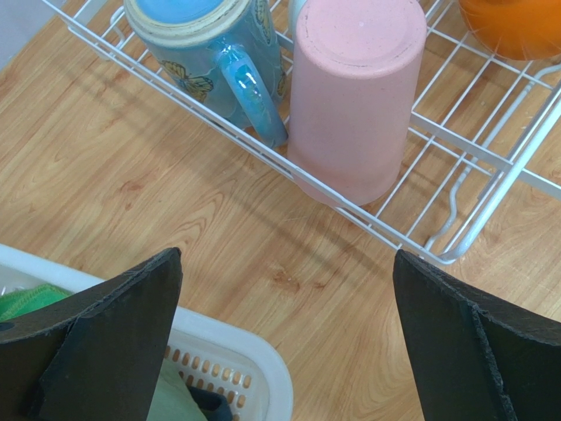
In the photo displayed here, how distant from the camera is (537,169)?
313 millimetres

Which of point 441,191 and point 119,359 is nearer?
point 119,359

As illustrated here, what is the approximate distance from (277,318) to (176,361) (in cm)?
9.4

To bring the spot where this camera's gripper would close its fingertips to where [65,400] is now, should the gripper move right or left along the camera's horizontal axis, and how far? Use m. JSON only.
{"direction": "left", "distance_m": 0.044}

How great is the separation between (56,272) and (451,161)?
0.32 m

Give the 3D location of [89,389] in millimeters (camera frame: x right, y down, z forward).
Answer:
(-41, 38, 81)

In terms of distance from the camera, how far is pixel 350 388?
0.30 metres

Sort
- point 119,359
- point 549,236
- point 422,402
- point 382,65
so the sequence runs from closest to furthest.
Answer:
point 119,359 → point 422,402 → point 382,65 → point 549,236

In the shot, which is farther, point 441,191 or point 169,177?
point 169,177

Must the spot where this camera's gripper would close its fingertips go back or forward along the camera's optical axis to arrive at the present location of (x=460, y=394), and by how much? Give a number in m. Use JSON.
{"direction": "back", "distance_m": 0.058}

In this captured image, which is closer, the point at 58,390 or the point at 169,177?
the point at 58,390

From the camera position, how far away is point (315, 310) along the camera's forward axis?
1.058 ft

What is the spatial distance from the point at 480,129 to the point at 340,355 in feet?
0.75

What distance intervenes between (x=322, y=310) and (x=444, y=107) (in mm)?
212

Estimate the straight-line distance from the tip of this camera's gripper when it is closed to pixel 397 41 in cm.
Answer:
11.1

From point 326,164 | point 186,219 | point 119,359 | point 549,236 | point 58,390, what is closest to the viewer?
point 58,390

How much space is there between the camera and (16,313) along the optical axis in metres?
0.32

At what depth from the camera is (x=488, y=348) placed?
0.259 feet

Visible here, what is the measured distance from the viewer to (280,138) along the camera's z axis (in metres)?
0.27

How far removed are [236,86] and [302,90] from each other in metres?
0.05

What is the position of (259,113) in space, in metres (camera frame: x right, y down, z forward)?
(-0.013, -0.061, 0.237)

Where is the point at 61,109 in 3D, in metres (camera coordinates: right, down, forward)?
(-0.243, -0.112, 0.424)

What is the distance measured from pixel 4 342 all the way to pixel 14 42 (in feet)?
1.69

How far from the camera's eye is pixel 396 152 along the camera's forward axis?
237 millimetres

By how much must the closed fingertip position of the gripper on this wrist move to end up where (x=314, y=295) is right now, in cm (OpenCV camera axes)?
(2.7, 5.3, 17.6)

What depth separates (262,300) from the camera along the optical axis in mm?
333

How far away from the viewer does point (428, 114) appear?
1.124 feet
